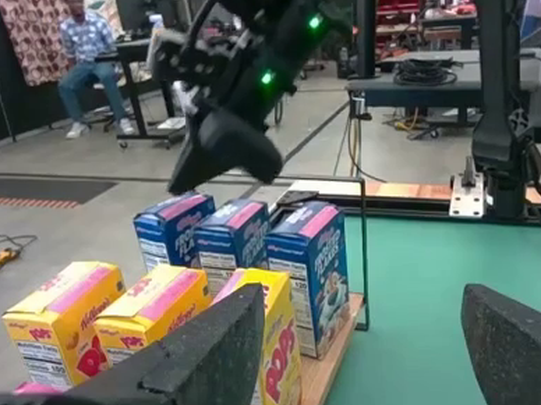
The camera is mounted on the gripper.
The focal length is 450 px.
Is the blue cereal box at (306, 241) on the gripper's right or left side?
left
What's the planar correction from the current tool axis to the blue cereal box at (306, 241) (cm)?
2.5 centimetres left, 7.9 centimetres down
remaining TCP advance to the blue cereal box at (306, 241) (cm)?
23.5 centimetres
